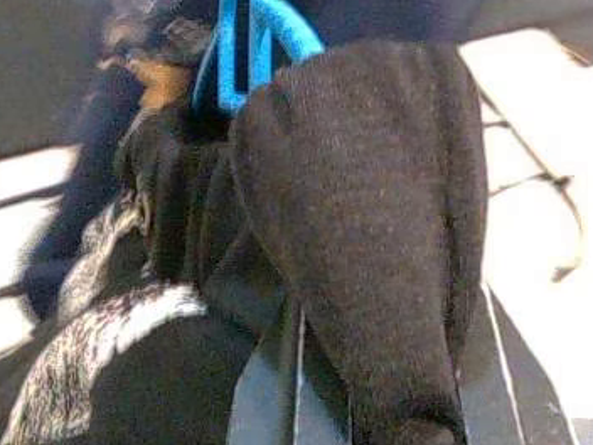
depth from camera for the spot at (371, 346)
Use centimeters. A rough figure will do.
Around 7 cm
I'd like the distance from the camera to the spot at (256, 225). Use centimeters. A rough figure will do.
Around 8 cm
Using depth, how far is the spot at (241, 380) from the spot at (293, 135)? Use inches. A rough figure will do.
Around 1 in
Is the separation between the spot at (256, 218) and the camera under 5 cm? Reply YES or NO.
NO
